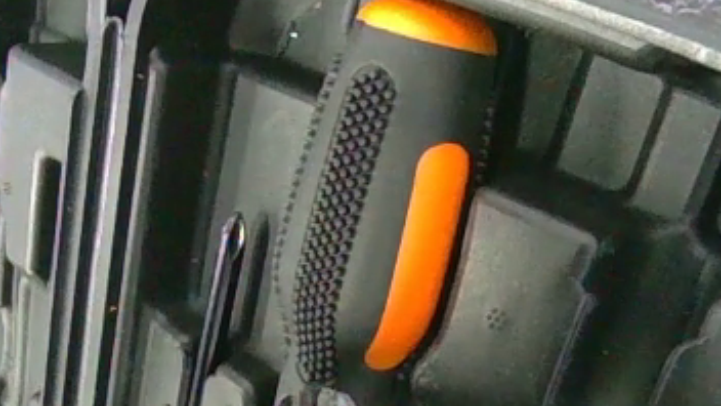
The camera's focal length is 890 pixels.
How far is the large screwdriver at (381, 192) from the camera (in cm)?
14.7
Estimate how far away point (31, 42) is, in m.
0.22
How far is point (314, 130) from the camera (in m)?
0.14
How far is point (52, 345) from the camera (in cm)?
20.6
